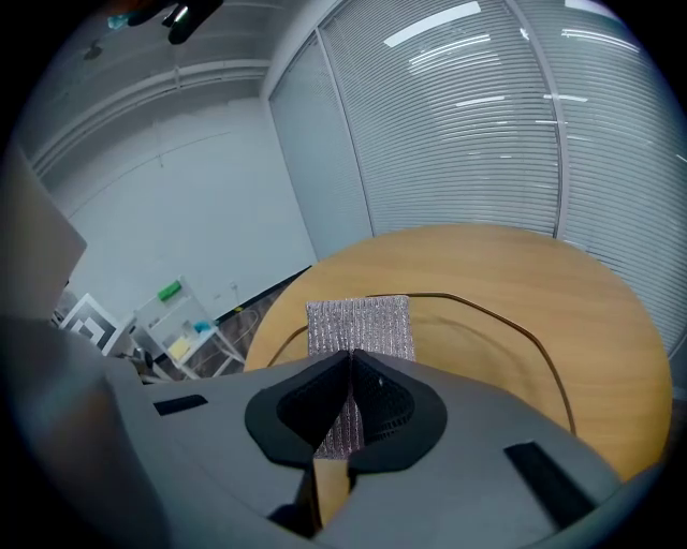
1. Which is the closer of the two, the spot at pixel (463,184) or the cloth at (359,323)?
The cloth at (359,323).
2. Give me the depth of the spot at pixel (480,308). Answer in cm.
Roughly 23.9 centimeters.
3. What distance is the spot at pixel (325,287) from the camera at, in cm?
Roughly 43.7 centimeters.
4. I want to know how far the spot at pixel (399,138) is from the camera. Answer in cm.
Roughly 69.9 centimeters.
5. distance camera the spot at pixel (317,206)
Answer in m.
Roughly 1.556 meters.
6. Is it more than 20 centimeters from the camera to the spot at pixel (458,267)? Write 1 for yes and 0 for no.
1
